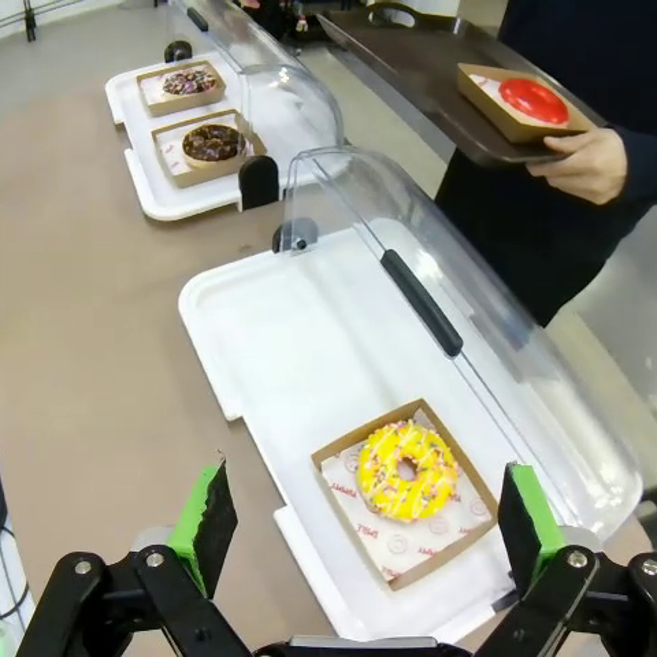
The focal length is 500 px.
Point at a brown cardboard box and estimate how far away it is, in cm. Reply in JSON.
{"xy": [518, 133], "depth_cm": 41.8}
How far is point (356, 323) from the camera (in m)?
0.555
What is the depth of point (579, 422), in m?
0.353
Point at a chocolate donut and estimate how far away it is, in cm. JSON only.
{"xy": [211, 143], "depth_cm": 66.7}
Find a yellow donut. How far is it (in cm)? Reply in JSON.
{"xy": [397, 498], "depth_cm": 42.5}
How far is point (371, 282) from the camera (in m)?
0.590
